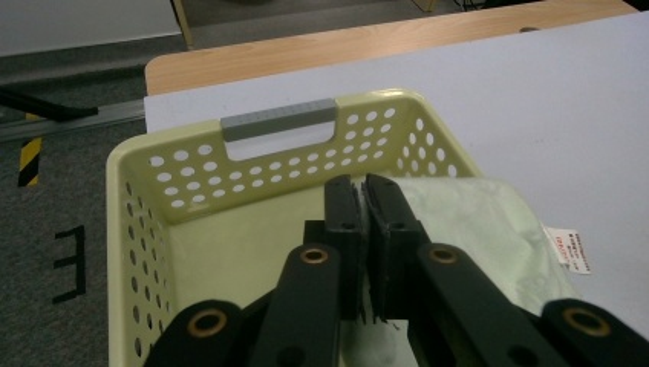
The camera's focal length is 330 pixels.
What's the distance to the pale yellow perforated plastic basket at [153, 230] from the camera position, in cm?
21.8 cm

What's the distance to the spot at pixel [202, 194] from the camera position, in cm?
24.6 cm

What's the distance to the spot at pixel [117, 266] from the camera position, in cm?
15.4 cm

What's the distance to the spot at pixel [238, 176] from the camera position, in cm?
25.2 cm

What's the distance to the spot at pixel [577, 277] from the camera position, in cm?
26.2 cm

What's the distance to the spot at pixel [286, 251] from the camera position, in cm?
25.2 cm

